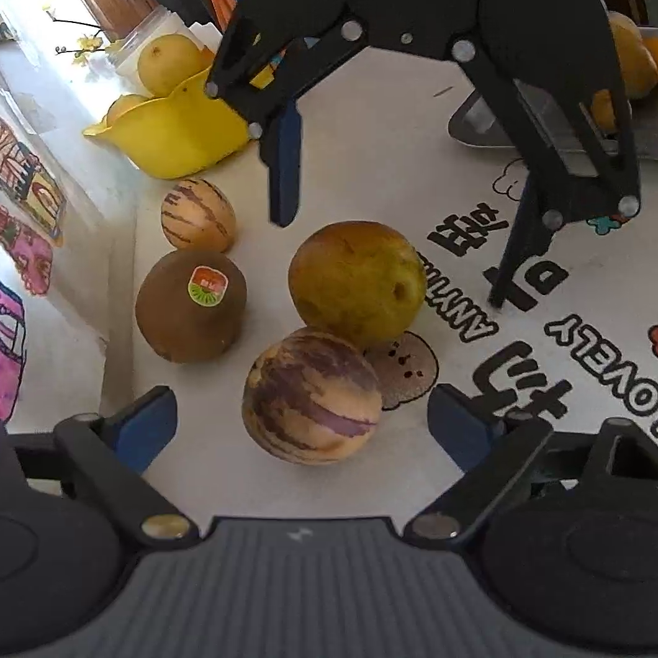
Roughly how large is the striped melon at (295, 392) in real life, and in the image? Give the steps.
Actual span: about 4.5 cm
Opposite edges: (250, 372), (375, 428)
Span in pixels = sqrt((375 - 250)^2 + (428 - 372)^2) = 137 px
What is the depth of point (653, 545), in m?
0.041
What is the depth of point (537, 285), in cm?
17.5
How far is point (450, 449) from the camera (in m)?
0.123
